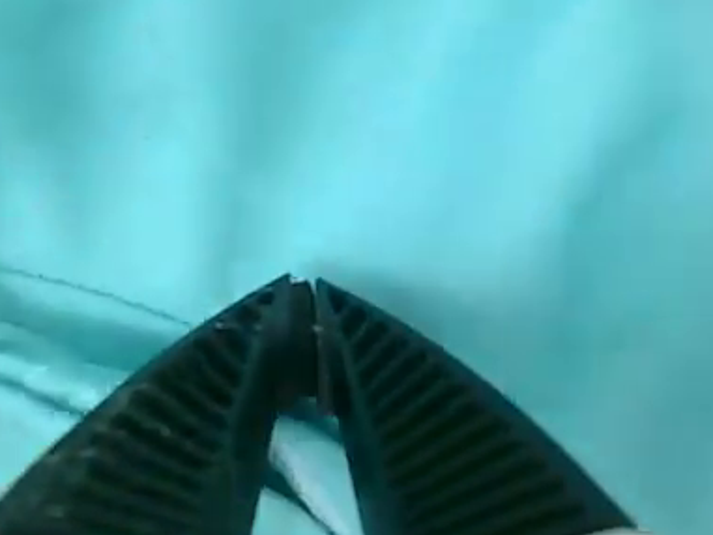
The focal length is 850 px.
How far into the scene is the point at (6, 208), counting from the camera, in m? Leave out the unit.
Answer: 0.131
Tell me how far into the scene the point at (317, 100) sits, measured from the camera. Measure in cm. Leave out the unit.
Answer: 12.6
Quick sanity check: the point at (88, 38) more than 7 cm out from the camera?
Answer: yep
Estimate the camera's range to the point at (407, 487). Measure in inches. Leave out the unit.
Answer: 3.7
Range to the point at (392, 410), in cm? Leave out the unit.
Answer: 10.5
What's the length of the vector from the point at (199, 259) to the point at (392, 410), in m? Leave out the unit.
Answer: 0.044
